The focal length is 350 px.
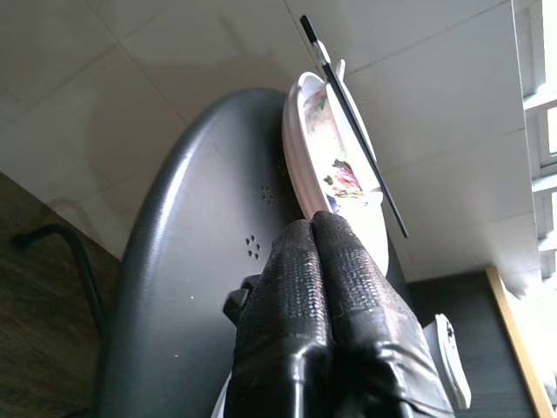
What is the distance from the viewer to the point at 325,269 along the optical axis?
68 millimetres

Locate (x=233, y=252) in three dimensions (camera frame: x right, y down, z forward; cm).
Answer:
(-2.4, 2.6, 19.2)

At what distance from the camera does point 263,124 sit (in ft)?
0.90

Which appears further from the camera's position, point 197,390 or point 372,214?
point 372,214

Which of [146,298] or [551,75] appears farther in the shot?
[551,75]

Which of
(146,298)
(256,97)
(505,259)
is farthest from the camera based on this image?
(505,259)

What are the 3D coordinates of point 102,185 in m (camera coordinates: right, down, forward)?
(-0.400, -0.044, 0.797)

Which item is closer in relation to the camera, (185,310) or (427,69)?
(185,310)

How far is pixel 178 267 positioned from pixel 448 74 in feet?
1.49

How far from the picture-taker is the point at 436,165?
1.879 feet

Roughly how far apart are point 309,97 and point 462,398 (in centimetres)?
46.3

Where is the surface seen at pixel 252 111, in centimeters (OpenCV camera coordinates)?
(-1.9, -6.9, 26.4)

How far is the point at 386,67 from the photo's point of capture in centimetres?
46.1

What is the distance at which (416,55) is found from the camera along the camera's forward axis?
447 mm

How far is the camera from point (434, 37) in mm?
429

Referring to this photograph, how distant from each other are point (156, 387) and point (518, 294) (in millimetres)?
947

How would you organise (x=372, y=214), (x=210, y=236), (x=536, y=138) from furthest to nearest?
(x=536, y=138), (x=372, y=214), (x=210, y=236)

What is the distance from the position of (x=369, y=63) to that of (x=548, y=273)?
0.72m

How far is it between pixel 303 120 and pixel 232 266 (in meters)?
0.14

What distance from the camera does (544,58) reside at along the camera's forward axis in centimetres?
51.4

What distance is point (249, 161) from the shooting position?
0.24 m

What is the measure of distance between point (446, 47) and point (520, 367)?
54.7cm

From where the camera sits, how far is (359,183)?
30.6cm
